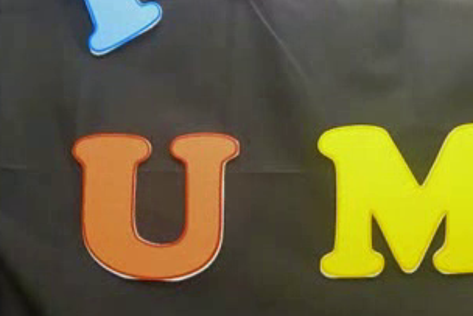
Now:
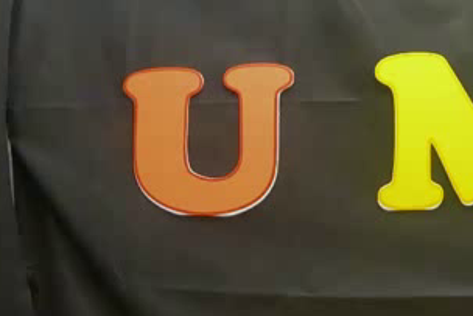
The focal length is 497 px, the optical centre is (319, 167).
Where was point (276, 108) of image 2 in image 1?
[221, 178]
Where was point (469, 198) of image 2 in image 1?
[409, 266]
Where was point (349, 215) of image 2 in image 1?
[292, 282]
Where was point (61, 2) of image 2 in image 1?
[15, 59]
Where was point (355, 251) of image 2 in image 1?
[298, 315]
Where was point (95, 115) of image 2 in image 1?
[45, 178]
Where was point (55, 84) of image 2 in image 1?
[7, 143]
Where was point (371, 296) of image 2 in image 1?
out of view
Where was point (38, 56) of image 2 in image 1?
out of view
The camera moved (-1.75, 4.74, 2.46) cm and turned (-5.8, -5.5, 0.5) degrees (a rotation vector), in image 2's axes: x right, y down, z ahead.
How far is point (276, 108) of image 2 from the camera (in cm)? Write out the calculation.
In image 1: (221, 178)
Lens distortion: too large to triangulate
Estimated depth ≈ 89.0 cm
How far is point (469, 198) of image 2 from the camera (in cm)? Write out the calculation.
In image 1: (409, 266)
Lens distortion: too large to triangulate
Estimated depth ≈ 85.8 cm
